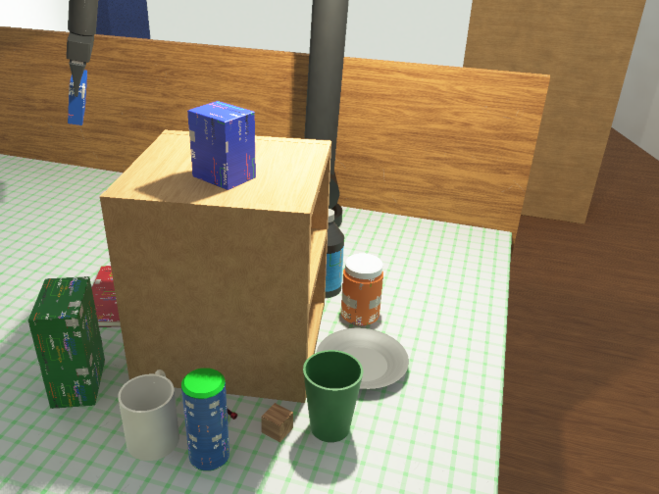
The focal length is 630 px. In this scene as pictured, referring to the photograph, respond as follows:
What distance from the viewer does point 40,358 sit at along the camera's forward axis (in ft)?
2.733

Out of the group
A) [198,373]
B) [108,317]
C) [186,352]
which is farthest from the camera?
[108,317]

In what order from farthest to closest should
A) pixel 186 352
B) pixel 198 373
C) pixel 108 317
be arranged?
pixel 108 317
pixel 186 352
pixel 198 373

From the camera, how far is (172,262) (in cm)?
81.6

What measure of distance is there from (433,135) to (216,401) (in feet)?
2.647

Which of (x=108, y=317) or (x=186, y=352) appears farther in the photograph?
(x=108, y=317)

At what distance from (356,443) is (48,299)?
464 mm

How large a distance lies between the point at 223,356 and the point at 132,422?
0.160m

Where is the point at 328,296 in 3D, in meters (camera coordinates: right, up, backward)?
(-0.003, -0.091, -1.145)

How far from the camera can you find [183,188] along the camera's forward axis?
2.648ft

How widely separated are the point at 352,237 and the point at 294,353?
1.688 ft

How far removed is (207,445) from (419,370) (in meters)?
0.365

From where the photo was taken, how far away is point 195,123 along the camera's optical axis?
31.26 inches

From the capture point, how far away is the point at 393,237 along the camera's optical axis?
135.3 centimetres

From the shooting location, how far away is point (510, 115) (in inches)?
50.15

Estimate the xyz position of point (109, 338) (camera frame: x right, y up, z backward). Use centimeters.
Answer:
(-36.4, -15.2, -102.1)

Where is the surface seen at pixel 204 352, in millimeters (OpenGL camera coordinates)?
(-179, -151, -888)

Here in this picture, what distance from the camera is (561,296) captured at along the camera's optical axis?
105.48 inches

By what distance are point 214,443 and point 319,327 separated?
32.8 cm

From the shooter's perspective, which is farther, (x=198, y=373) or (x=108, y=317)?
(x=108, y=317)

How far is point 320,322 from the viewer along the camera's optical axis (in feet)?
3.510

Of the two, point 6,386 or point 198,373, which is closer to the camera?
point 198,373

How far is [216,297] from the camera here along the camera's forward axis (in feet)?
2.746
